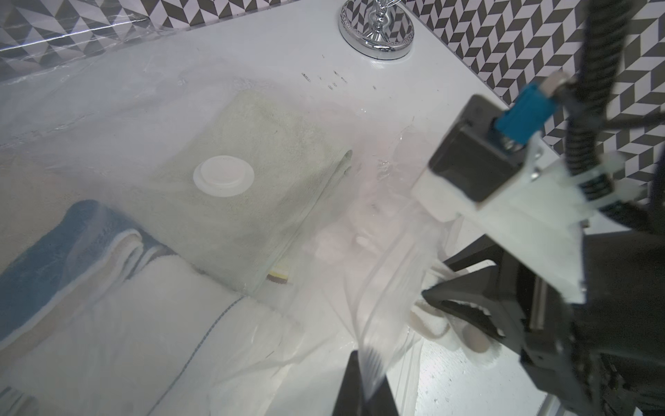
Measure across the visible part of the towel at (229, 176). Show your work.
Real size ≈ 17.3 cm
Endpoints: (187, 146), (299, 225)
Size in pixels = √((299 − 187)² + (225 − 146)²) = 137 px
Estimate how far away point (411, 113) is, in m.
0.406
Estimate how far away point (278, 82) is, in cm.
36.9
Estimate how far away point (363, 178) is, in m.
0.326
